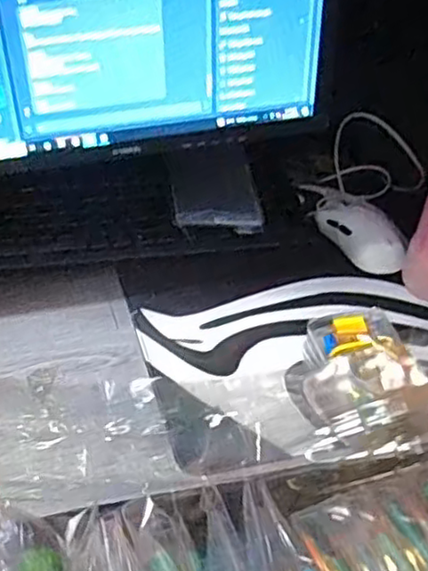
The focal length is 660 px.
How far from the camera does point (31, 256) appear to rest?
2.307 feet

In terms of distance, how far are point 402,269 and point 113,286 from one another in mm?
298

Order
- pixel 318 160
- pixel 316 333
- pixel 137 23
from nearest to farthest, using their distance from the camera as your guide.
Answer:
pixel 316 333, pixel 137 23, pixel 318 160

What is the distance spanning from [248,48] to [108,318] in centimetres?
30.8

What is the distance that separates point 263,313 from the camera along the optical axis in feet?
2.178

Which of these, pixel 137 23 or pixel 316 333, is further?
pixel 137 23

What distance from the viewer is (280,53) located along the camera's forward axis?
2.423 ft

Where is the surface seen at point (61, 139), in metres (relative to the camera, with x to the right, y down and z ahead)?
(-0.159, -0.148, 0.710)

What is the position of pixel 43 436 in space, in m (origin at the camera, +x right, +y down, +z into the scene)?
(-0.144, 0.126, 0.533)

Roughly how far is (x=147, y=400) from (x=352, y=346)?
0.179m

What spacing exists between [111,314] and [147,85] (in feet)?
0.777

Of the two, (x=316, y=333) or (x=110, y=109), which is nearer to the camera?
(x=316, y=333)

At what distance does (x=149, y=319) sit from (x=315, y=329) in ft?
0.561

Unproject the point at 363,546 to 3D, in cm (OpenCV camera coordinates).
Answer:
(6.1, 10.5, 25.9)

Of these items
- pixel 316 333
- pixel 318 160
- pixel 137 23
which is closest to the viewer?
pixel 316 333

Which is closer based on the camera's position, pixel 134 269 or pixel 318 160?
pixel 134 269

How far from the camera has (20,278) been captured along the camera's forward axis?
2.265ft

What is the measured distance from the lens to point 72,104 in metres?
0.702

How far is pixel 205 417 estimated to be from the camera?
1.822 ft

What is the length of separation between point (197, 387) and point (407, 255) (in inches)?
10.62

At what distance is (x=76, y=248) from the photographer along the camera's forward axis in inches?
27.96

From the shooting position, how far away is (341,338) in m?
0.560

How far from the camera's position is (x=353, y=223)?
74.3 centimetres
